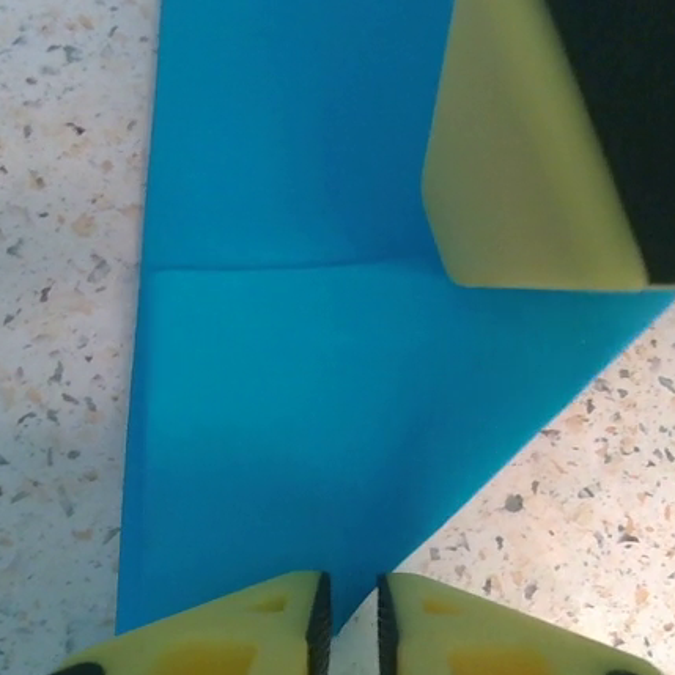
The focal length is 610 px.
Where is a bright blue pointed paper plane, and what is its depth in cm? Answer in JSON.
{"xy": [331, 394], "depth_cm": 11.3}
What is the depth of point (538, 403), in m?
0.119
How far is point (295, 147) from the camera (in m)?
0.119
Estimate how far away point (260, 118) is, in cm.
11.9
